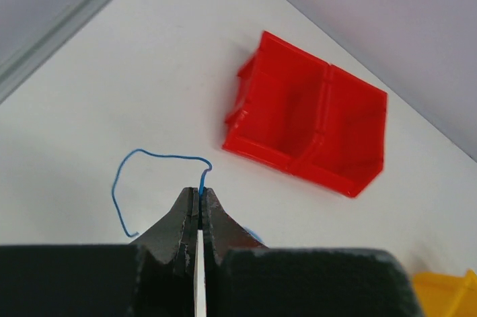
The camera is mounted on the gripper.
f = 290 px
40 centimetres wide hole, the red bin at pixel (306, 117) pass or not
Yes or no?
Yes.
Find the distance between the yellow bin at pixel (451, 295) and the red bin at pixel (306, 117). [cm] A rough figure will do. Don't use digits.
Thirty-four centimetres.
